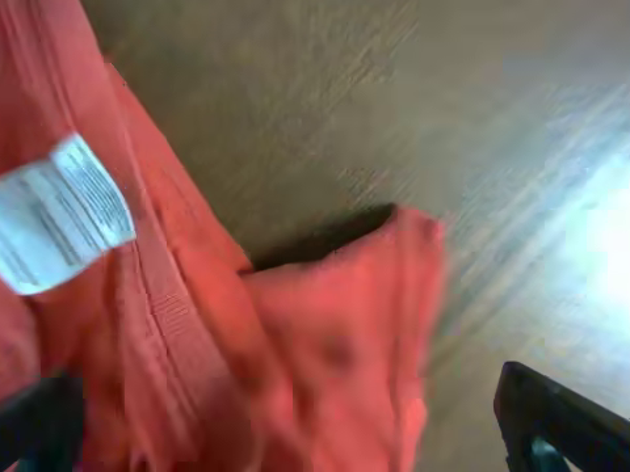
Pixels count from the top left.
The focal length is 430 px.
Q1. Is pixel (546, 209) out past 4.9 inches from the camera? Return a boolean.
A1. true

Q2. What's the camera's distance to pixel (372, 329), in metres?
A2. 0.168 metres

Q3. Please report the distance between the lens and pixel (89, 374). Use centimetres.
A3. 14.4 centimetres

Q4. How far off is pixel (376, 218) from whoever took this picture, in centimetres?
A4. 16.6 centimetres

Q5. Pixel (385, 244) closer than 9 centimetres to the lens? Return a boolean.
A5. false

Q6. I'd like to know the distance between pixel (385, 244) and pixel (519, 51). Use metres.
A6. 0.087 metres

